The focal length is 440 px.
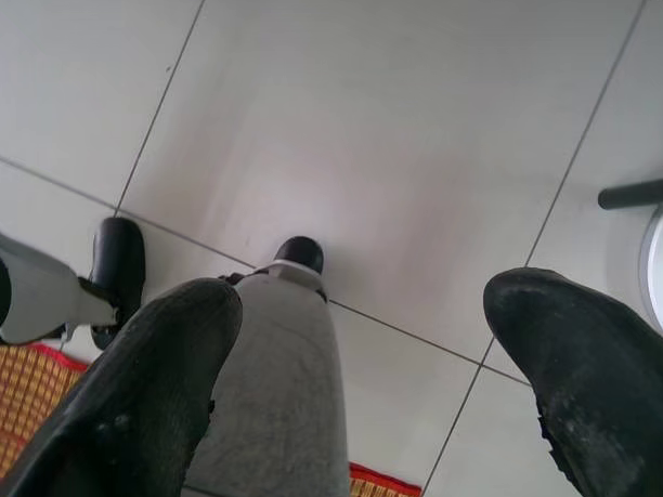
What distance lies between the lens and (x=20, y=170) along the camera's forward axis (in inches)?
23.94

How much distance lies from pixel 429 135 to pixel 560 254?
0.245 m

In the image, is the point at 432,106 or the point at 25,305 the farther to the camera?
the point at 432,106

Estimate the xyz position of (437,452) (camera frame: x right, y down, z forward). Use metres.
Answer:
(0.149, 0.288, 0.614)

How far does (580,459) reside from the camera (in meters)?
0.071

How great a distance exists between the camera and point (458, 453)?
2.064 ft

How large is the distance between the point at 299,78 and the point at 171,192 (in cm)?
24.0

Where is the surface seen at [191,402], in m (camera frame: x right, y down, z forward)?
(-0.024, 0.027, 0.075)

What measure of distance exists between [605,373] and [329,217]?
1.817 ft

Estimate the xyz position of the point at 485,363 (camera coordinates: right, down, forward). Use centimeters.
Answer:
(22.0, 16.3, 62.0)

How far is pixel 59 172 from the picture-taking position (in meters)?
0.609

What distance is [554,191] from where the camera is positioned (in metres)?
0.606

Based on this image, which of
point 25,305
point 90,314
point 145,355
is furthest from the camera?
point 90,314

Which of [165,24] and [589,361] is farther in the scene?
[165,24]

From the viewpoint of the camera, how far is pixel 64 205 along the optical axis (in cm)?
60.6

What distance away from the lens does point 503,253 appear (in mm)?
607

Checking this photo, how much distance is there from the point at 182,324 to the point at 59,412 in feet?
0.071

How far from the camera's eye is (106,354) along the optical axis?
0.068 m

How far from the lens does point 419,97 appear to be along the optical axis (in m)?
0.615

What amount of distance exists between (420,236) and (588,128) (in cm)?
28.2

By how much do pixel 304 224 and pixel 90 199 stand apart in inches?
11.95

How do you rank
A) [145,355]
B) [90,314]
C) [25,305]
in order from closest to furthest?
[145,355] → [25,305] → [90,314]

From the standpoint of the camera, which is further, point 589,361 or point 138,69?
point 138,69
